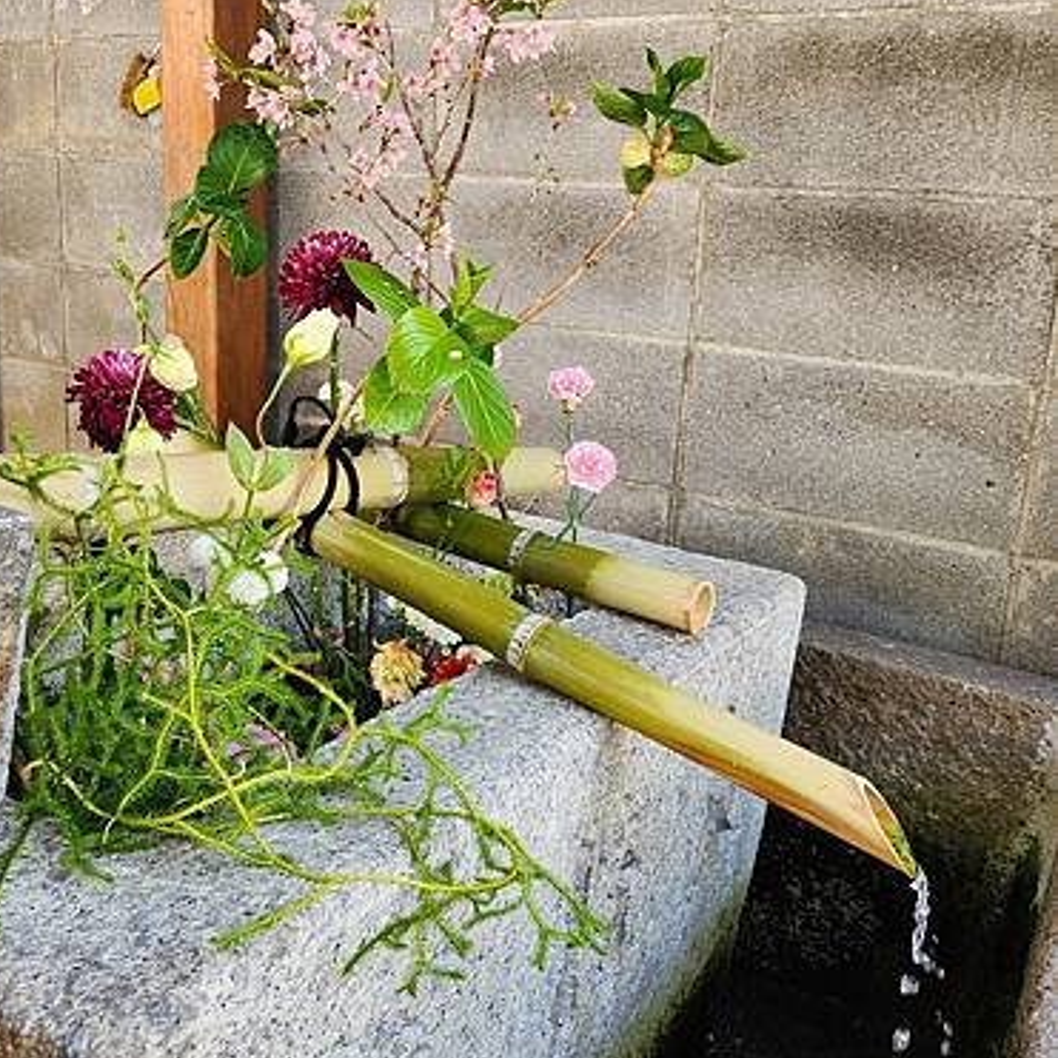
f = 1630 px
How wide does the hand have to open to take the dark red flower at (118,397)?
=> From the image, the width of the dark red flower at (118,397) is estimated at 67 millimeters.
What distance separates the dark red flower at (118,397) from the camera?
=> The camera is separated from the dark red flower at (118,397) by 1003 millimeters.
